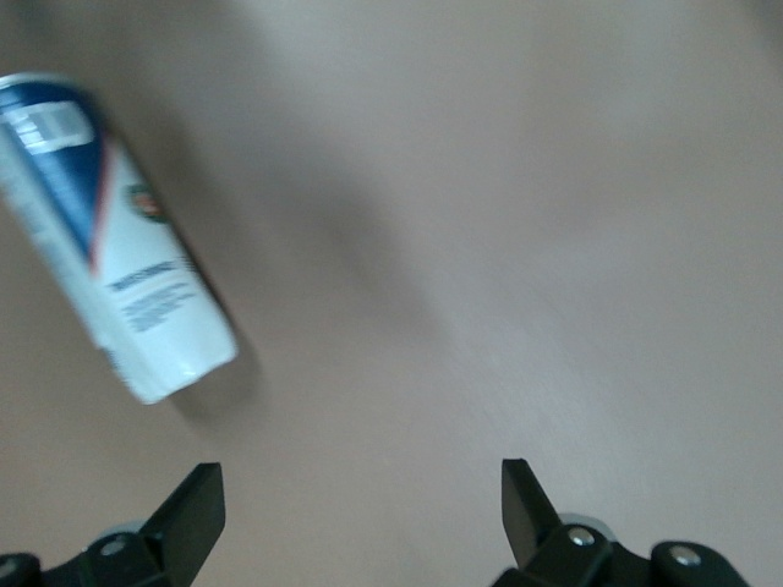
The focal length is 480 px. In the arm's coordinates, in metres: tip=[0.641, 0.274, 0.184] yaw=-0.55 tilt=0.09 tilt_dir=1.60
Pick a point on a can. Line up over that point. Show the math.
Can: at (77, 192)
Spot straight below the gripper: (390, 364)
Offset right in the image ≈ -0.177 m
Offset up in the image ≈ 0.117 m
Image right, in the arm's axes = (cos(yaw), sin(yaw)) = (cos(-0.55), sin(-0.55)) = (0.853, -0.523)
Image up, in the arm's axes = (-sin(yaw), cos(yaw)) = (0.523, 0.853)
Move = offset right × image right + offset up × image up = -0.177 × (0.853, -0.523) + 0.117 × (0.523, 0.853) = (-0.090, 0.192) m
Target = tip + move = (0.641, 0.274) + (-0.090, 0.192) = (0.551, 0.466) m
Length of the move = √((-0.090)² + 0.192²) = 0.212 m
Already lined up (within 0.02 m)? 0.212 ≥ 0.02, so no
